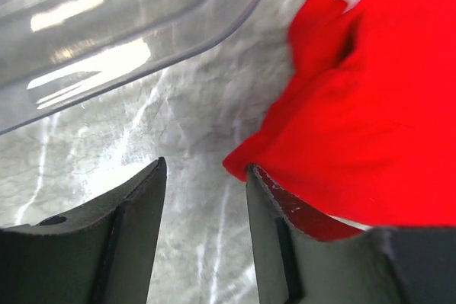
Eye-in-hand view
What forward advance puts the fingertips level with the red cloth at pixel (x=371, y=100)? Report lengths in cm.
Approximately 5.2 centimetres.
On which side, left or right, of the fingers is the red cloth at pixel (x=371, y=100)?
Right.
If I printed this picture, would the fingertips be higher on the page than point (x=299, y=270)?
Yes.
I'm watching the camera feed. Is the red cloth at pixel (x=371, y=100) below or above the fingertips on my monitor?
Above.
